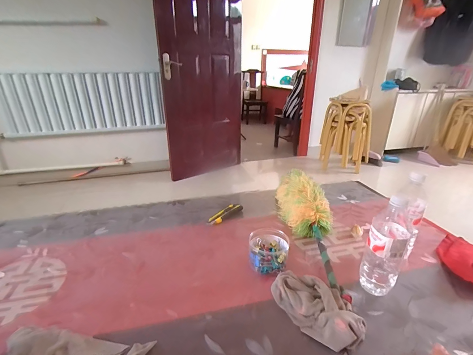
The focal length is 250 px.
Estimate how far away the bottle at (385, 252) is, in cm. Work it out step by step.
Opposite edges: (400, 196), (373, 295)
True size ≈ 21.0 cm
Apparent size = √((400 − 373)² + (295 − 196)²) = 103 px
Distance from the camera = focal length × true size ÷ apparent size = 250 × 21.0 ÷ 103 = 51.0 cm
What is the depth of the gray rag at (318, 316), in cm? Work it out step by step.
Opposite edges: (281, 272), (355, 346)
True size ≈ 20.8 cm
Apparent size = √((355 − 281)² + (346 − 272)²) = 105 px
Distance from the camera = focal length × true size ÷ apparent size = 250 × 20.8 ÷ 105 = 49.5 cm
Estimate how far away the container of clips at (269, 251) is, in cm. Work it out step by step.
Opposite edges: (269, 228), (269, 274)
True size ≈ 11.6 cm
Apparent size = 274 − 228 = 46 px
Distance from the camera = focal length × true size ÷ apparent size = 250 × 11.6 ÷ 46 = 63.0 cm
